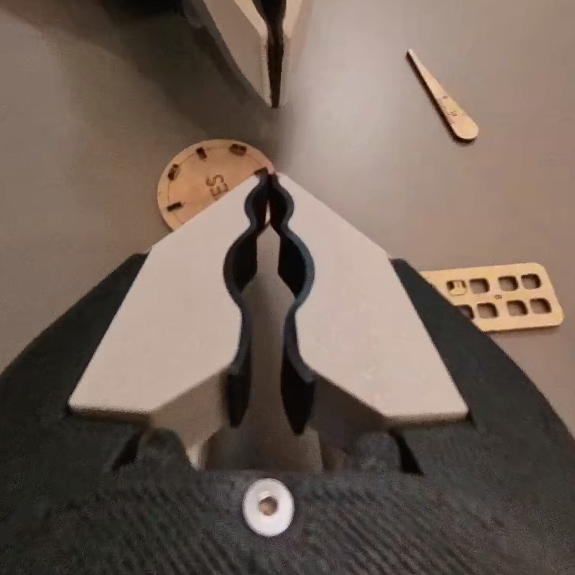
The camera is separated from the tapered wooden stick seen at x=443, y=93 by 7.7in.
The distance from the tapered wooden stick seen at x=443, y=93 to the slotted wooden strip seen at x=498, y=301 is 4.0in.
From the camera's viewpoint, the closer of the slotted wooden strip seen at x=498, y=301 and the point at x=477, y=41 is the slotted wooden strip seen at x=498, y=301.
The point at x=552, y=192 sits 7.4in from the camera.
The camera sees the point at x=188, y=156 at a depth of 7.2in.
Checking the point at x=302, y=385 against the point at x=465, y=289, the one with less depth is the point at x=302, y=385.
